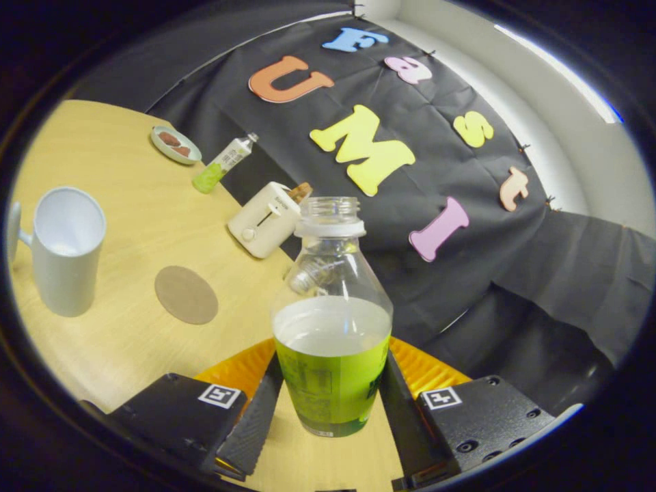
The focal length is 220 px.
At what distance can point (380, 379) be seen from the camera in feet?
0.352

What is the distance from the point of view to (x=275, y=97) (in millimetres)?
640

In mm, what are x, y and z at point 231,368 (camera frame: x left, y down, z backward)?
(52, 74, -91)

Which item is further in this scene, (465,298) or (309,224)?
(465,298)

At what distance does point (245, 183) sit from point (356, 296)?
74.1 centimetres

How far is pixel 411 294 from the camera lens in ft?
2.797

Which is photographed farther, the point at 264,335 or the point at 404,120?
the point at 404,120

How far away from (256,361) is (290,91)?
3.090 ft

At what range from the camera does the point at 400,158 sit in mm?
758

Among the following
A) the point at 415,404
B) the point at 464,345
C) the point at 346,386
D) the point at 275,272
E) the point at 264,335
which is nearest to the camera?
the point at 415,404

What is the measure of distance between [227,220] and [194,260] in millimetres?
266

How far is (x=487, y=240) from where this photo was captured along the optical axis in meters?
0.830

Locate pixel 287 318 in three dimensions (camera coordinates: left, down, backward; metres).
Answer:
(0.019, 0.039, -0.097)

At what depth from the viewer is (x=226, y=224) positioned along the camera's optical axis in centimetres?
55.2

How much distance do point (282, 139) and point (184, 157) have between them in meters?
0.353

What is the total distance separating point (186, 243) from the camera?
1.141 feet

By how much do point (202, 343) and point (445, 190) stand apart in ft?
3.108

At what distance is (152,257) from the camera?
0.239 metres

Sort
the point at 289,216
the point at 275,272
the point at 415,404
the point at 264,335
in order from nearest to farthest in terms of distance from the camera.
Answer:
1. the point at 415,404
2. the point at 264,335
3. the point at 289,216
4. the point at 275,272

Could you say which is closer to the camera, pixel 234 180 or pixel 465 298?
pixel 234 180

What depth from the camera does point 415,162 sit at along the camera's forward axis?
0.767 metres

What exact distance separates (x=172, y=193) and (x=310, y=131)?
531mm

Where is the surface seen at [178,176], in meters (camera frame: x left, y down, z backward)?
(0.428, -0.228, -0.488)
